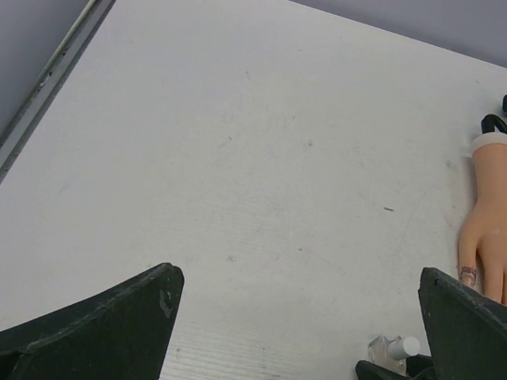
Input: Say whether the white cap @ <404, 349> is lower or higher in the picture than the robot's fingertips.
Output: In the picture, the white cap @ <404, 349> appears lower than the robot's fingertips.
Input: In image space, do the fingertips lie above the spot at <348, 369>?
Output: Yes.
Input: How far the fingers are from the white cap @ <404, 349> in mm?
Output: The white cap @ <404, 349> is 207 millimeters away.
